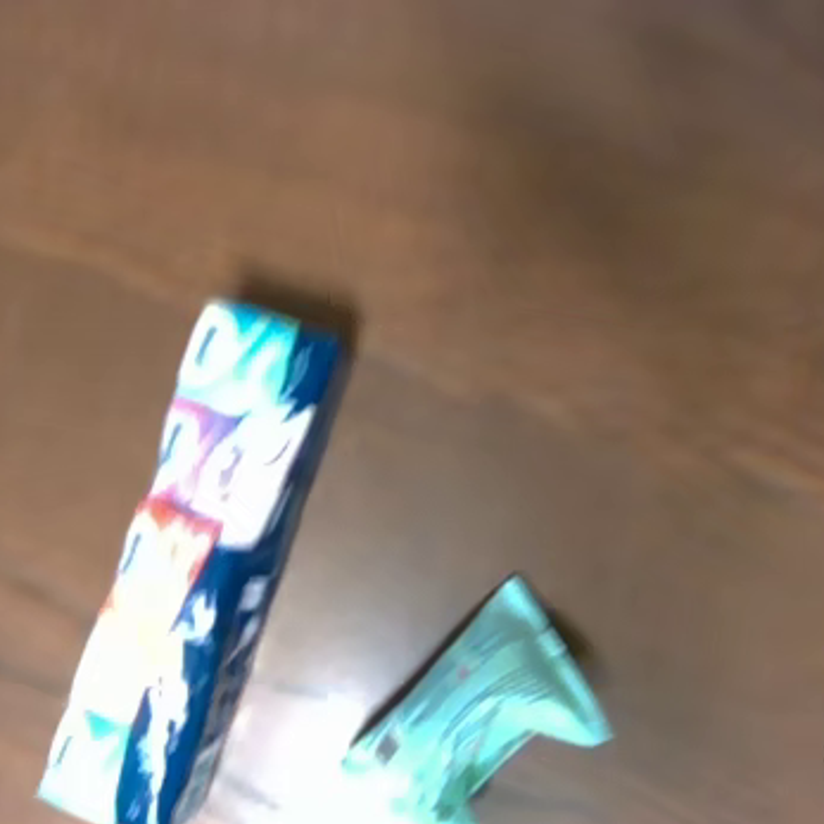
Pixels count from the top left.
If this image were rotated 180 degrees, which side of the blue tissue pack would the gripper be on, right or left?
left
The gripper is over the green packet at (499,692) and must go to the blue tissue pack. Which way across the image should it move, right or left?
left
